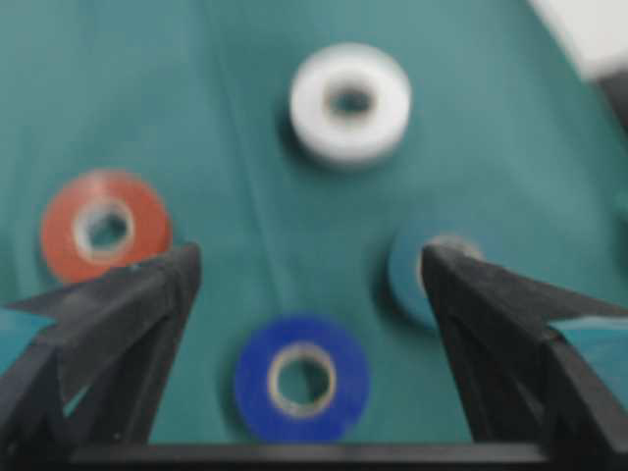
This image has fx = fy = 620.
point column 461, row 268 vs point column 280, row 280, which is further away
Reply in plain English.
=> Ranking point column 461, row 268 and point column 280, row 280 by depth, the farther comes out as point column 280, row 280.
Work out how much farther point column 248, row 26 lies from the camera than point column 335, row 318 does. In millimeters, please. A rough figure will do. Reply in plain English.
=> The difference in camera distance, point column 248, row 26 minus point column 335, row 318, is 77 millimeters.
At what distance from the camera does point column 32, row 24 appear, in millimeters? A rough figure will do. Reply in plain English.
=> From the lens, point column 32, row 24 is about 459 millimeters away.
If you stretched a string from point column 248, row 26 straight to point column 280, row 280, how long would it be, in millimeters? A rough figure will do. Reply in plain English.
=> Straight-line distance, point column 248, row 26 to point column 280, row 280: 192 millimeters.
Point column 101, row 220: less than 900 millimeters from camera? (Y/N)
=> Y
